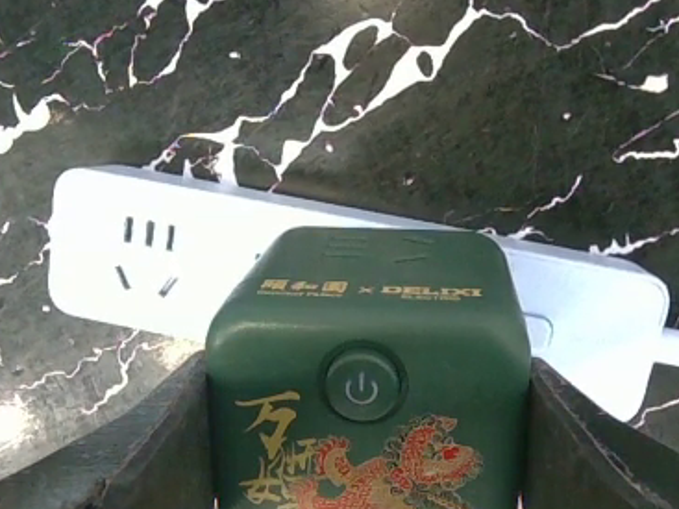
Q1. Calculate the distance from the dark green cube plug at [369, 415] to the point at [17, 163]. [m] Number only.
A1. 0.169

Q2. Calculate the distance from the point at [285, 348] to the white power strip at [132, 258]. [m] Number only.
A2. 0.101

Q3. Calculate the distance from the point at [369, 478] to the point at [370, 6]. [m] Number only.
A3. 0.140

Q4. Calculate the distance from the point at [642, 4] to the point at [65, 239]. [m] Number only.
A4. 0.177

Q5. Can you tell me which is farther away, the point at [370, 6] or the dark green cube plug at [369, 415]?
A5. point at [370, 6]

Q6. The point at [17, 163] or the point at [369, 478]: which one is farther away from the camera?
A6. point at [17, 163]

Q7. Which is the closer of the two, the point at [285, 348] or the white power strip at [132, 258]?
A7. point at [285, 348]

